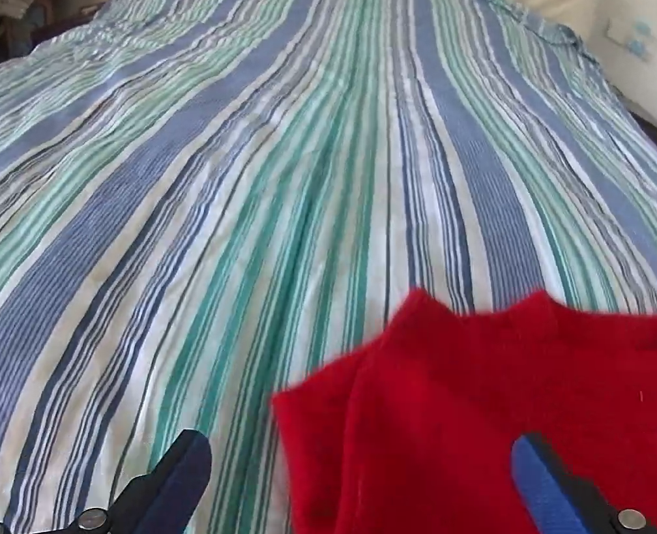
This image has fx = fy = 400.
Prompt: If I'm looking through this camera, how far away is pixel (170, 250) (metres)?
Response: It's 0.251 metres away.

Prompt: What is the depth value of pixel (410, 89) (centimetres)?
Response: Maybe 60.5 centimetres.

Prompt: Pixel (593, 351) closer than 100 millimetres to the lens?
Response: no

